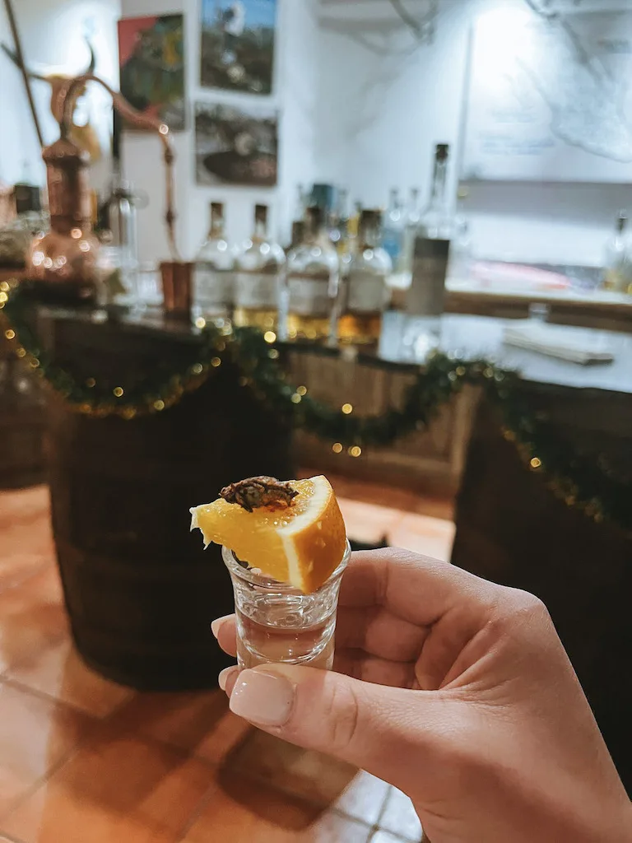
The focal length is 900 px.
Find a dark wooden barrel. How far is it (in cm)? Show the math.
Position in the image: (148, 509)
Opposite edges: (148, 332), (148, 689)
Apparent size = 689 - 332 = 357 px
Actual size ~ 78.7 cm
Distance from the camera = focal length * actual size / apparent size = 900 * 78.7 / 357 = 198.4 cm
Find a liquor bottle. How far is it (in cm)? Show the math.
Position in the image: (431, 246)
Opposite edges: (423, 315), (443, 143)
Apparent size = sqrt((443 - 423)**2 + (315 - 143)**2) = 173 px
Actual size ~ 39.2 cm
Distance from the camera = focal length * actual size / apparent size = 900 * 39.2 / 173 = 203.9 cm
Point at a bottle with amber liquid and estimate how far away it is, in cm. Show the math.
Position in the image: (364, 286)
Opposite edges: (358, 343), (375, 210)
Apparent size = sqrt((375 - 358)**2 + (343 - 210)**2) = 134 px
Actual size ~ 29.4 cm
Distance from the camera = focal length * actual size / apparent size = 900 * 29.4 / 134 = 197.5 cm
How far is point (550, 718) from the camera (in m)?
1.189
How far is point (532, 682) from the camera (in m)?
1.202
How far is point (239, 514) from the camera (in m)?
1.104
